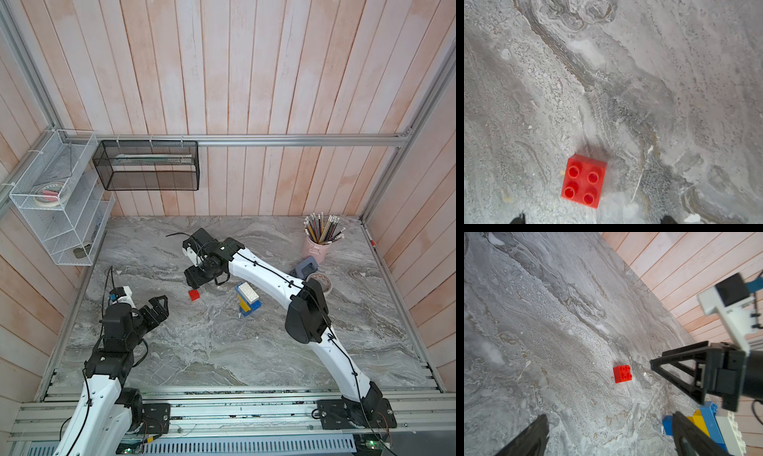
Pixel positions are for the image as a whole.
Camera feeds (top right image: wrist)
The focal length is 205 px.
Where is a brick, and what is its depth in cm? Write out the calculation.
Location: (584, 181)
Edges: (565, 176), (602, 185)
Size in the image = sqrt((602 - 565)^2 + (185 - 176)^2) = 38 px
True size ≈ 3.1 cm
Distance = focal length * true size / size in the image = 205 * 3.1 / 38 = 16.7 cm
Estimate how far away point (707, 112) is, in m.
0.167
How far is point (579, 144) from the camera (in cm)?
18.5
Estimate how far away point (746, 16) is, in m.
0.163
